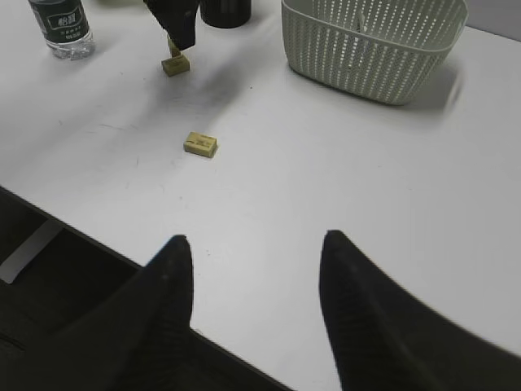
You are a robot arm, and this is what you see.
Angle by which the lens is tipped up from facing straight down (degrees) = 35
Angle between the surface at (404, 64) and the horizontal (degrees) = 86
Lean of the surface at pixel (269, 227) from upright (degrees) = 90
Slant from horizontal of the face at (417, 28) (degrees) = 85
